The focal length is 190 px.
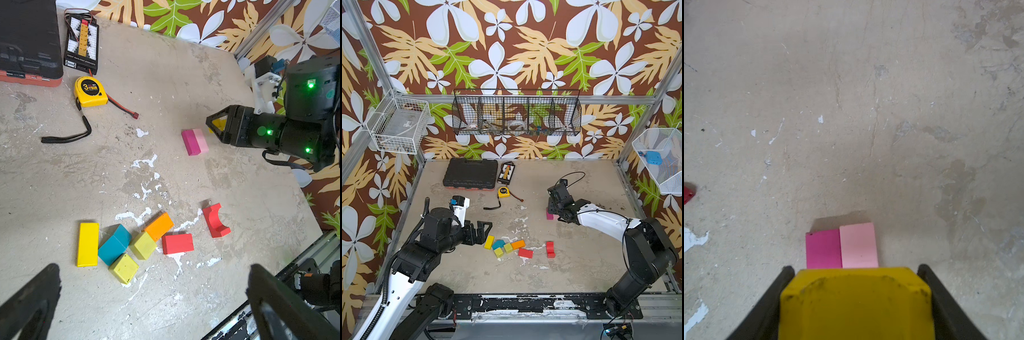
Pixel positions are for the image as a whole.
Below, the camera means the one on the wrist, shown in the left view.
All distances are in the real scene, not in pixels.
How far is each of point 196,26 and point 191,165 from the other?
50.3cm

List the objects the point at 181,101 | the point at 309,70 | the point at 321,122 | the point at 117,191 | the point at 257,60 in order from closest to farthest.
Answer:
the point at 309,70 < the point at 321,122 < the point at 117,191 < the point at 181,101 < the point at 257,60

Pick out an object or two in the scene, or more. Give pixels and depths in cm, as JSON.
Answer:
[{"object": "orange block", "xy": [159, 226], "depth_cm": 34.8}, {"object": "red brick", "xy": [177, 244], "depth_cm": 35.5}, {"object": "yellow brick", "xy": [88, 244], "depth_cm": 27.7}, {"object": "teal block", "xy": [114, 244], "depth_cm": 28.8}, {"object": "red arch", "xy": [215, 220], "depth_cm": 42.9}]

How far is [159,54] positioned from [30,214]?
0.512 metres

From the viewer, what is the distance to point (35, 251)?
252 millimetres

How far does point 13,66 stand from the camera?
0.281 m

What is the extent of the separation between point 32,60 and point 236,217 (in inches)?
19.96

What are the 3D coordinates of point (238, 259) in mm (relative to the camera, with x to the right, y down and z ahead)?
(148, 185, 435)

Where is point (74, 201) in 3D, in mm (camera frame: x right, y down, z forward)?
(-157, 47, 301)

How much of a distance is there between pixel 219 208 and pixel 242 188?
5.30 inches

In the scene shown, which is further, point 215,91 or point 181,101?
point 215,91

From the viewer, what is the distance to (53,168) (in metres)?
0.301

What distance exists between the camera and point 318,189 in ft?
2.315

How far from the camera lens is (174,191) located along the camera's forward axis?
0.411m

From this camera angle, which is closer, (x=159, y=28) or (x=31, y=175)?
(x=31, y=175)

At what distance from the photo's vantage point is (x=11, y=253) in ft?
0.781

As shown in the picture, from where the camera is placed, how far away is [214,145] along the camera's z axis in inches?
21.15

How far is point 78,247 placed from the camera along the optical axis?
0.270 metres
